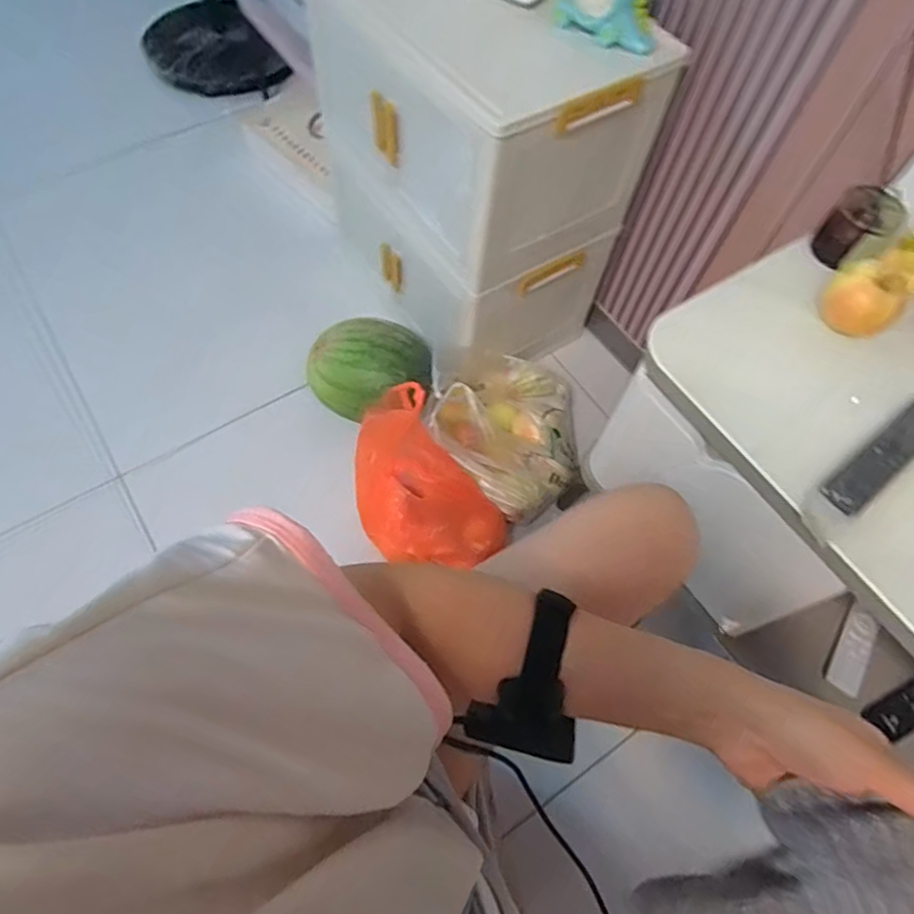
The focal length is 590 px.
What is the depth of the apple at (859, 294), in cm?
60.6
